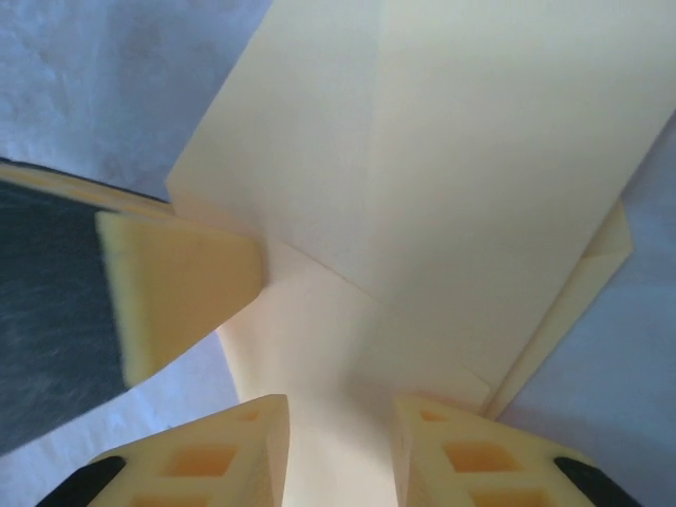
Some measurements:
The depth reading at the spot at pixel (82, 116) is 19.0 cm.
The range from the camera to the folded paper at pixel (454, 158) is 8.8 cm.
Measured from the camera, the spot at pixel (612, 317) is 7.4 cm away.
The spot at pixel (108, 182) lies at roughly 17.7 cm from the camera.
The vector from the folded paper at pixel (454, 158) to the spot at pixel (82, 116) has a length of 18.1 cm.
